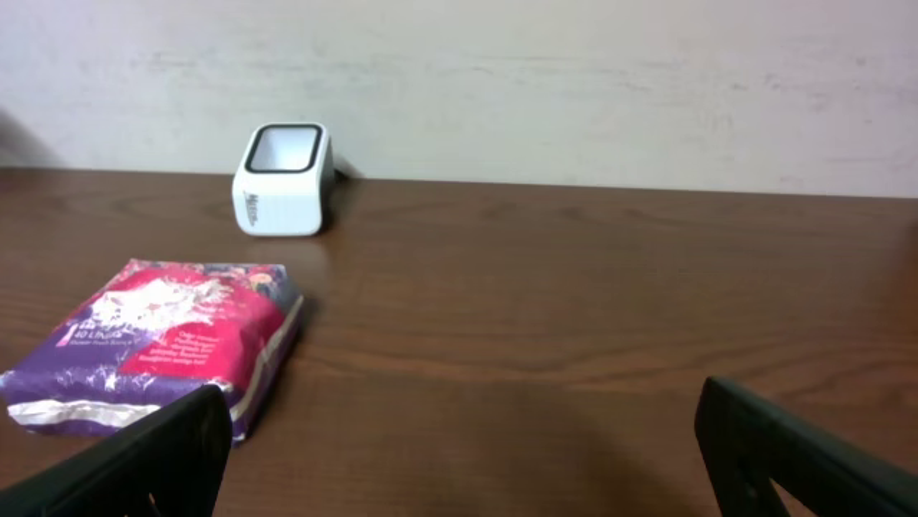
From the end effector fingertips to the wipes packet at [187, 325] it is 23.7 cm.
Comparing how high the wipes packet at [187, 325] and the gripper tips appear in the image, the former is higher.
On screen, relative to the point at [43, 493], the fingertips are higher.
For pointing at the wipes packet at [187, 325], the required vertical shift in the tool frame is down.
